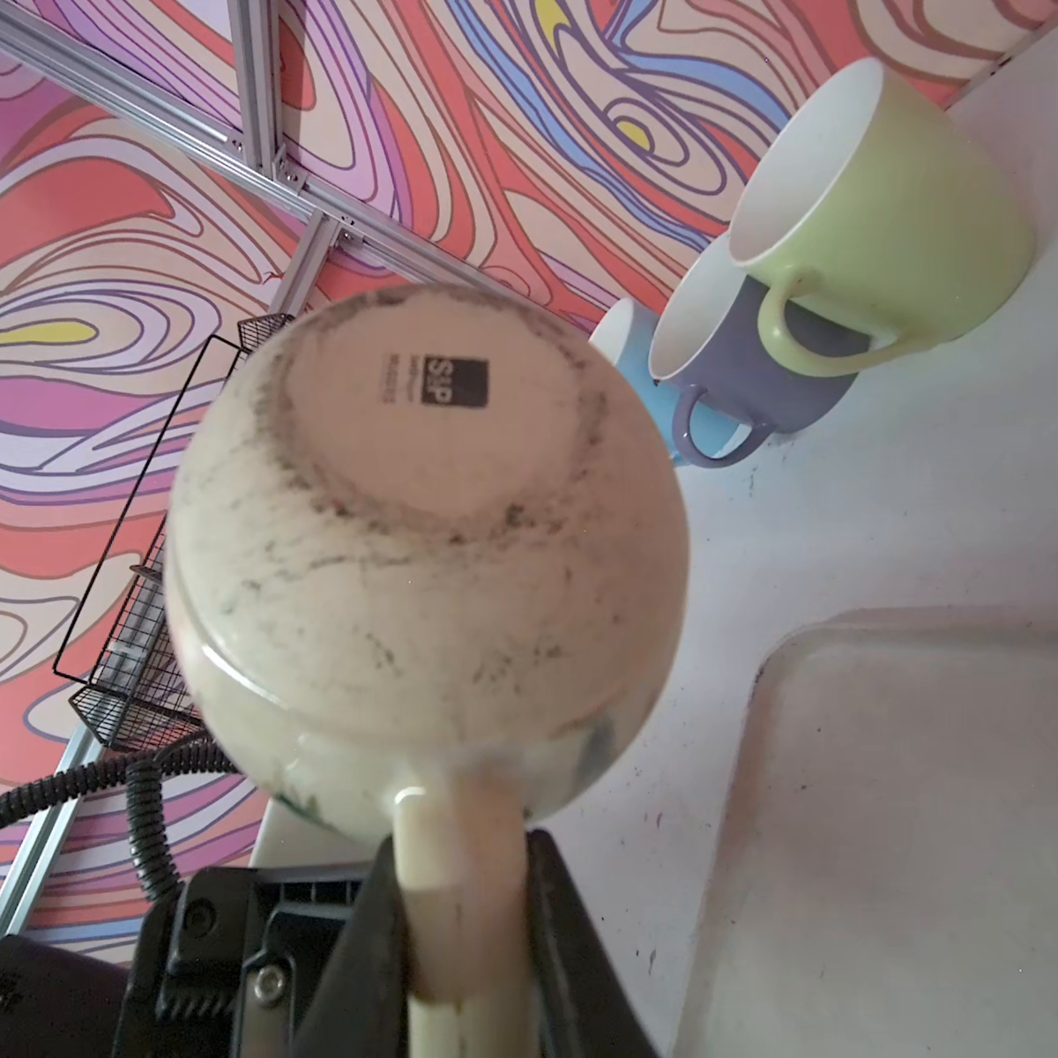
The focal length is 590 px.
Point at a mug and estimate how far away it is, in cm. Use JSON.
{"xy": [882, 229], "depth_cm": 23.6}
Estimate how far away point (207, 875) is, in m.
0.138
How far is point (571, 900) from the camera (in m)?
0.069
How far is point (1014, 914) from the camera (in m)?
0.176
